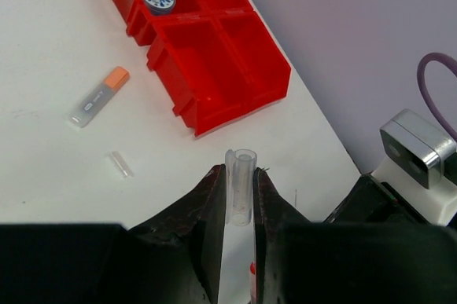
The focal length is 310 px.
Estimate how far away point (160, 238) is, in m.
0.065
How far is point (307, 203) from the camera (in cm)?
60.8
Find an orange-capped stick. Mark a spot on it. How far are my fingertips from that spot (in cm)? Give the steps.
Where the fingertips would meet: at (239, 175), depth ≈ 14.9 cm
Orange-capped stick: at (99, 96), depth ≈ 44.1 cm
Forward = object depth - fingertip depth = 44.1 - 14.9 = 29.2 cm
Right of the fingertips ≈ -21.2 cm
Down from the fingertips ≈ -8.1 cm
Straight-line distance = √(forward² + right² + down²) = √(29.2² + (-21.2)² + (-8.1)²) = 37.0 cm
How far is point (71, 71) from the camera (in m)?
0.444
